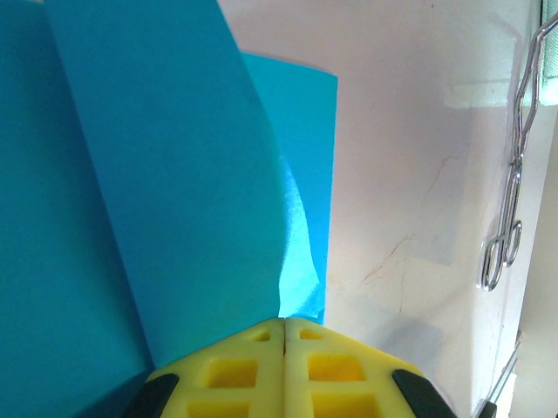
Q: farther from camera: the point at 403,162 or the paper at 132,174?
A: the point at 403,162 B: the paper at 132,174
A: A
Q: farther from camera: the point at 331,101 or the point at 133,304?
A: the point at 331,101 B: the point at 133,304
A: A
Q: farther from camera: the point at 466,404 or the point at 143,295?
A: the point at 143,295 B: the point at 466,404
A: B
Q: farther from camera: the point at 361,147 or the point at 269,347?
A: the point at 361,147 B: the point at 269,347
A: A
